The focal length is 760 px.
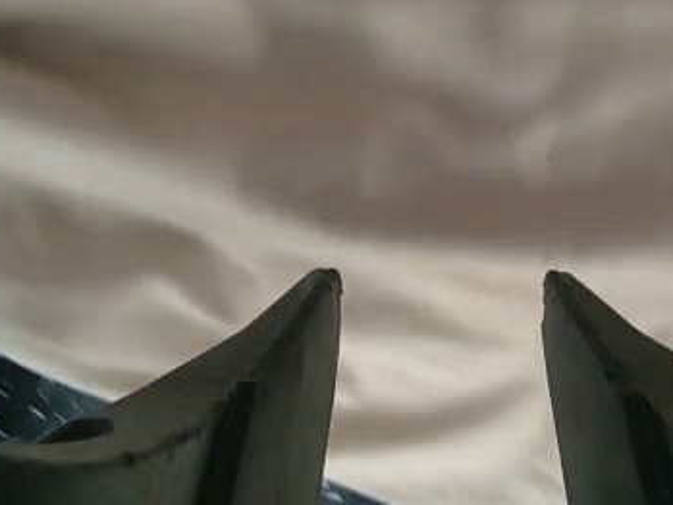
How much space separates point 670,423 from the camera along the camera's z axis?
0.235ft

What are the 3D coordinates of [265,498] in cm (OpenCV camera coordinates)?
(-0.8, 2.9, 9.5)

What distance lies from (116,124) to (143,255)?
0.042m

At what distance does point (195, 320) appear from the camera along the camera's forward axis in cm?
21.9

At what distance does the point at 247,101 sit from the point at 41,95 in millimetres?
49

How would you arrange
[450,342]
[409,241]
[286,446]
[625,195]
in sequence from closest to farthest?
[286,446], [625,195], [409,241], [450,342]

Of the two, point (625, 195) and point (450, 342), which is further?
point (450, 342)

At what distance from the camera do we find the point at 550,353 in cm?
13.6

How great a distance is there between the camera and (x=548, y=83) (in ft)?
0.496

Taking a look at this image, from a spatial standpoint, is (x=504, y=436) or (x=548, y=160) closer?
(x=548, y=160)

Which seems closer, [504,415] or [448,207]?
[448,207]

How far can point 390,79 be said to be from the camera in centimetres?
16.1

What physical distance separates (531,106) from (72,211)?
0.121 metres

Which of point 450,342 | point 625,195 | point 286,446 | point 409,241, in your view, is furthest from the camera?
point 450,342

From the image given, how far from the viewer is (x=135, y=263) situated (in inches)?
8.39

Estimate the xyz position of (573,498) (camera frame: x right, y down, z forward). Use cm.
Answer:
(3.6, 3.7, 11.3)

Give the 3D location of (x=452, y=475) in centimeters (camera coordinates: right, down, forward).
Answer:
(4.0, 7.5, 25.9)

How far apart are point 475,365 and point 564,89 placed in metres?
0.099

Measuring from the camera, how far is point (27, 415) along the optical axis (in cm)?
32.4

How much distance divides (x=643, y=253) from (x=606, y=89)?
0.131ft

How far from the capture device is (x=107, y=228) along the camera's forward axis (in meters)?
0.206

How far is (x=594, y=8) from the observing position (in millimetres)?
139

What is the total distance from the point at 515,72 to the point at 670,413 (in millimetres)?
93
